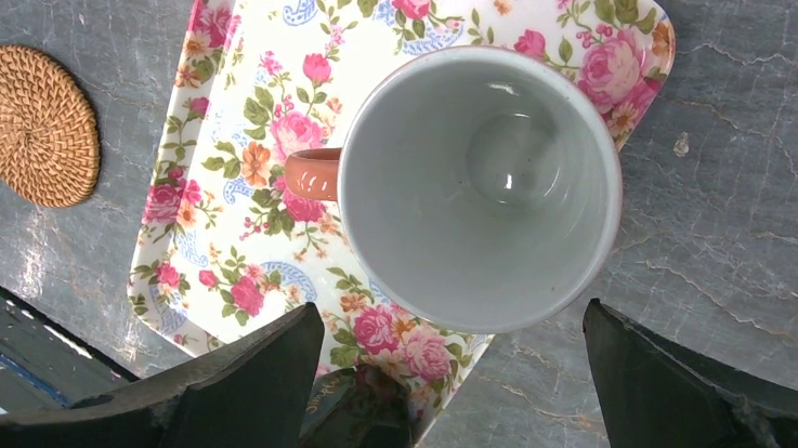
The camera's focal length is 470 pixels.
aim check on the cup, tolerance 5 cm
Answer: yes
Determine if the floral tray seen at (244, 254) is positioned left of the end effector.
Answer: yes
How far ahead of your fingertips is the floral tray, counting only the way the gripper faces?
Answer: around 10 cm
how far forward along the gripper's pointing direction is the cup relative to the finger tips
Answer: around 9 cm
